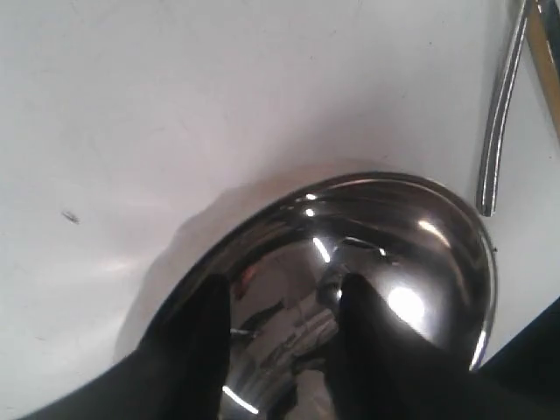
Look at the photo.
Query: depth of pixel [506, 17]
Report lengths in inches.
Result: 7.6 in
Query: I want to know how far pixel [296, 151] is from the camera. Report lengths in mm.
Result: 163 mm
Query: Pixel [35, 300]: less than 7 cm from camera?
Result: no
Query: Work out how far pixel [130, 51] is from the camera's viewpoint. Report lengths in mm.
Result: 129 mm
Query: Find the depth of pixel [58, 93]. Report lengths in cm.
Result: 12.4 cm
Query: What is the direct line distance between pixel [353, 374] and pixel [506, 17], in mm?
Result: 172 mm
